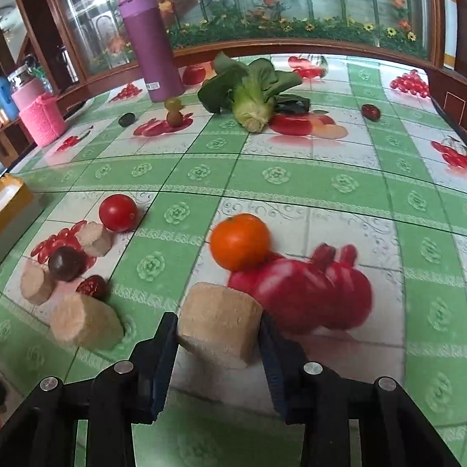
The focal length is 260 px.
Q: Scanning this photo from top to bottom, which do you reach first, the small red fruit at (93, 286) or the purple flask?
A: the purple flask
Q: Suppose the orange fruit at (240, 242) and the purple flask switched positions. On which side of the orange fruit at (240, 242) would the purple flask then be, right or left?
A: right
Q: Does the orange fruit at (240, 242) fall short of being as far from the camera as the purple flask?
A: yes
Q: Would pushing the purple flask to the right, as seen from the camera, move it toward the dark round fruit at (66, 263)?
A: no
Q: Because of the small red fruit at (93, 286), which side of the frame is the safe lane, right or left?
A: right
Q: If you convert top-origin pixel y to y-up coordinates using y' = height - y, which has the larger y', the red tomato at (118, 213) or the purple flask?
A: the purple flask
